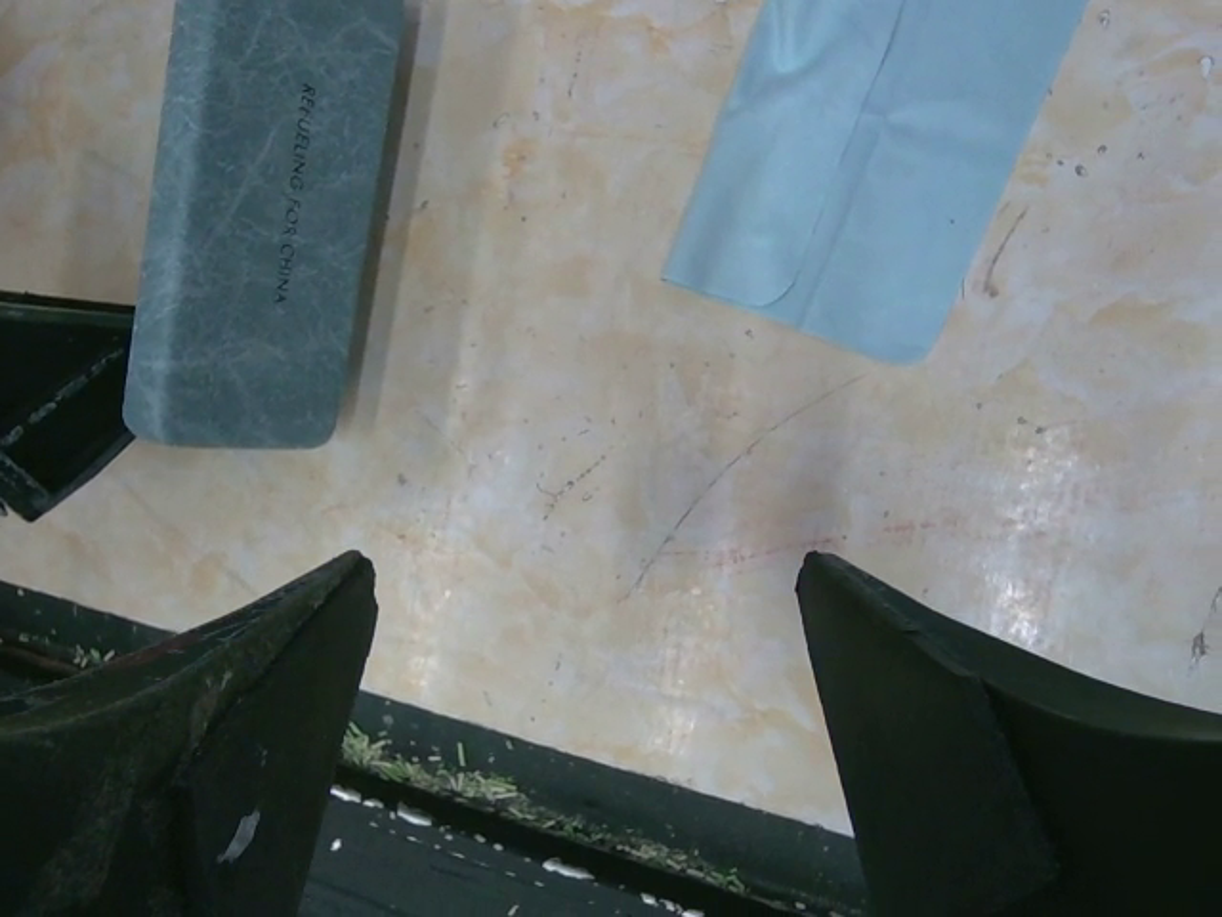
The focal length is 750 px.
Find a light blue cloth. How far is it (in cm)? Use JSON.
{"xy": [875, 123], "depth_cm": 23.0}
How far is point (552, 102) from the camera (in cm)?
26.0
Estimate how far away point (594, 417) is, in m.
0.261
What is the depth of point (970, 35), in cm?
22.1
